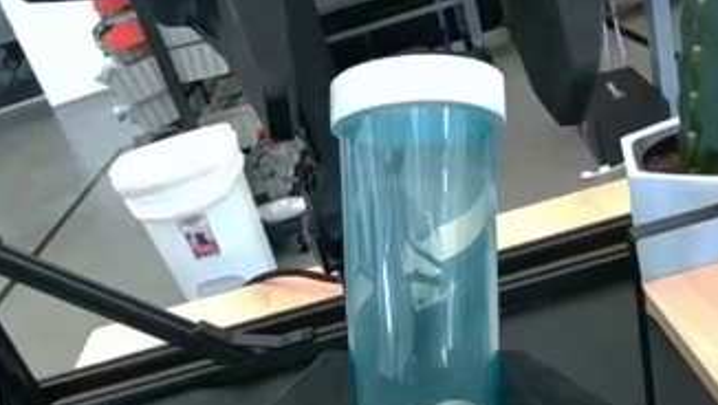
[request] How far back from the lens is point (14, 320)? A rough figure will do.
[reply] approximately 2.9 m
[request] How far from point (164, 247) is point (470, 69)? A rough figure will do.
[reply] approximately 2.5 m
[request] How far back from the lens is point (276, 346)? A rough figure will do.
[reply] approximately 0.7 m
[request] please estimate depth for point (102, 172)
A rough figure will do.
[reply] approximately 4.4 m
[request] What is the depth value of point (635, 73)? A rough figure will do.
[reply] approximately 3.0 m
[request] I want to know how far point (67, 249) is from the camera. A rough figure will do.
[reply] approximately 3.5 m
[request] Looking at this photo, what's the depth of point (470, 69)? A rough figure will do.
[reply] approximately 0.1 m
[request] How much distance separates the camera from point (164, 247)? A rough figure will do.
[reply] approximately 2.5 m
